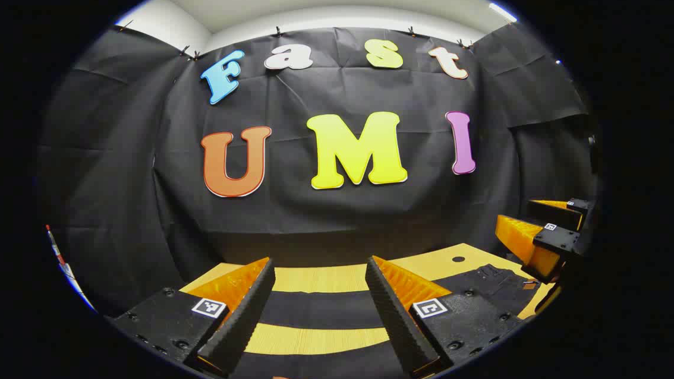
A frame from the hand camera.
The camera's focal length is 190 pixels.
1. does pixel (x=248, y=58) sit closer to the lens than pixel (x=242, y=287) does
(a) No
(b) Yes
(a)
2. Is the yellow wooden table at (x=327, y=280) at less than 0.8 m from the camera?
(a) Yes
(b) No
(a)
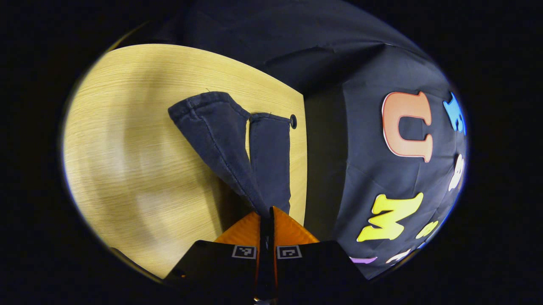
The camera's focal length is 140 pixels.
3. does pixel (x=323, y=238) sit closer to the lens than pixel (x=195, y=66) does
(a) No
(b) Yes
(a)
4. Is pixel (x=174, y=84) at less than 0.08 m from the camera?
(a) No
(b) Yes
(a)
